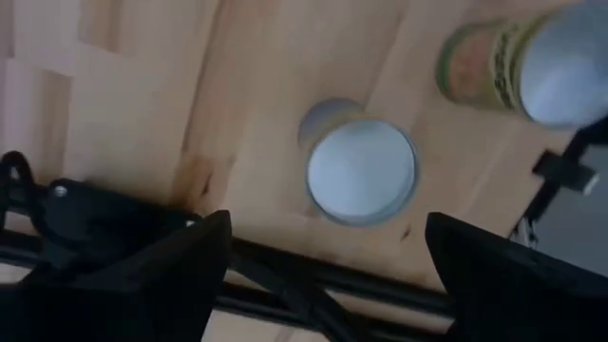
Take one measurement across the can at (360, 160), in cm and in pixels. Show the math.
Actual span ≈ 6.4 cm
Edge pixels: (306, 170), (415, 151)
Span in the image = sqrt((415 - 306)^2 + (170 - 151)^2) = 111 px
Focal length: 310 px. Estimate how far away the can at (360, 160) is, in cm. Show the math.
Depth = focal length * actual span / span in the image = 310 * 6.4 / 111 = 17.9 cm
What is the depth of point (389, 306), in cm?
32.8
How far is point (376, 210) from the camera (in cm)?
18.6
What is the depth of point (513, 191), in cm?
30.3
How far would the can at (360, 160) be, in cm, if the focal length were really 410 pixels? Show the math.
Depth = focal length * actual span / span in the image = 410 * 6.4 / 111 = 23.6 cm
